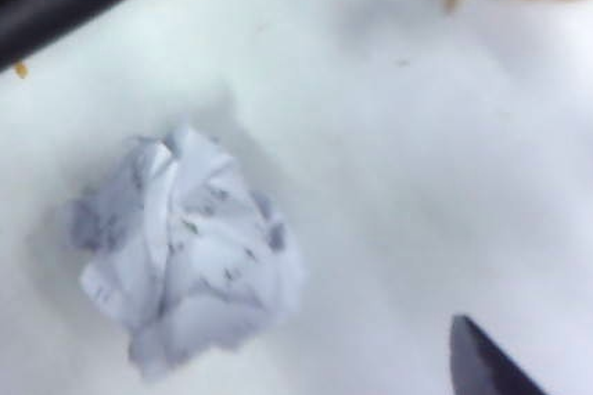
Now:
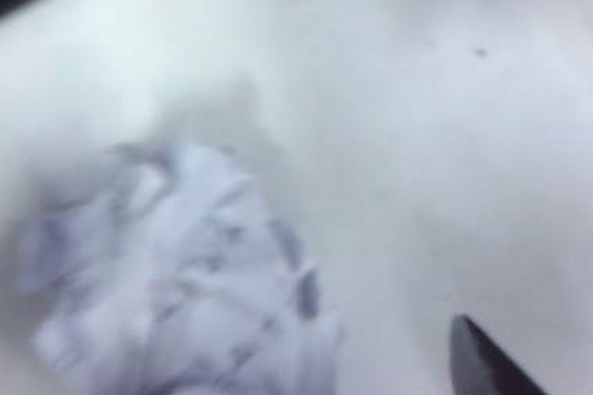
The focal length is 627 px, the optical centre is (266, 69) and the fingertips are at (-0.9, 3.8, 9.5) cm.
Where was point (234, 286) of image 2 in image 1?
[225, 228]
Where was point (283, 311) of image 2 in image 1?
[260, 245]
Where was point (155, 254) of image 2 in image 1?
[168, 205]
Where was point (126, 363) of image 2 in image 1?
[151, 284]
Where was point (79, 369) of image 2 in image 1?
[115, 295]
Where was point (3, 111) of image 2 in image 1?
[39, 121]
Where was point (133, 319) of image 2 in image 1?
[154, 252]
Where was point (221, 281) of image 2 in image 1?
[216, 224]
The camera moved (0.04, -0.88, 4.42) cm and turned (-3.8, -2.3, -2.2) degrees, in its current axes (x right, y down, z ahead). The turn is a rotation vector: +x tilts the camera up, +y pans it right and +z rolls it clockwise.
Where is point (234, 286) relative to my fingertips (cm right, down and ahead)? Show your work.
Match in image 1: (225, 228)
Lens distortion: small
Without the rotation = (225, 228) rotated by (3.8, 2.3, 2.2) degrees = (245, 183)
Shift in y = 183 - 286 = -103 px
Pixels from centre = 183 - 69 = 114 px
Depth = (focal length * move down - pixels from centre * move ahead) / shift = (627 * (-0.88) - 114 * 4.42) / (-103) = (-551.76 - 503.88) / (-103) = -1055.64 / (-103) = 10.2 cm
Right of the camera = (x - centre x) * depth / focal length = (234 - 266) * 10.2 / 627 = -0.5 cm
Down from the camera = (y - centre y) * depth / focal length = (286 - 69) * 10.2 / 627 = 3.5 cm
Offset = (right, down, depth) - fingertips = (-0.5, 3.5, 10.2) - (-0.9, 3.8, 9.5) = (0.4, -0.3, 0.7) cm
Would the fingertips close on that exact spot? maybe
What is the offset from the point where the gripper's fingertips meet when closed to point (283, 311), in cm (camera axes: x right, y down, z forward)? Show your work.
Match in image 1: (260, 245)
Lens distortion: small
Without the rotation = (260, 245) rotated by (3.8, 2.3, 2.2) degrees = (279, 201)
Shift in y = 201 - 311 = -110 px
Pixels from centre = 201 - 69 = 132 px
Depth = (focal length * move down - pixels from centre * move ahead) / shift = (627 * (-0.88) - 132 * 4.42) / (-110) = (-551.76 - 583.44) / (-110) = -1135.2 / (-110) = 10.3 cm
Right of the camera = (x - centre x) * depth / focal length = (283 - 266) * 10.3 / 627 = 0.3 cm
Down from the camera = (y - centre y) * depth / focal length = (311 - 69) * 10.3 / 627 = 4.0 cm
Offset = (right, down, depth) - fingertips = (0.3, 4.0, 10.3) - (-0.9, 3.8, 9.5) = (1.2, 0.2, 0.8) cm
Would the fingertips close on that exact spot? maybe
